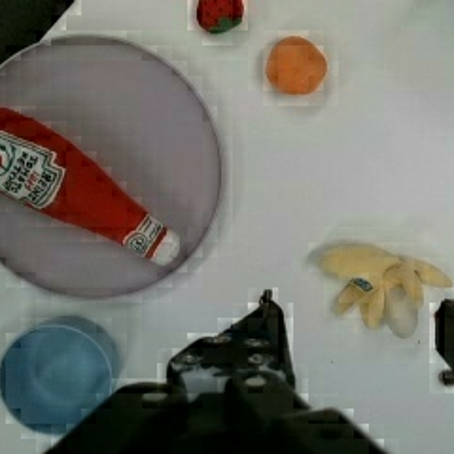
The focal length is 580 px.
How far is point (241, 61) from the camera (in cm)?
59.1
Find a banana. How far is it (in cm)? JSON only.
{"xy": [375, 275], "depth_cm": 57.8}
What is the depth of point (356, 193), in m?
0.584
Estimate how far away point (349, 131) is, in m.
0.585
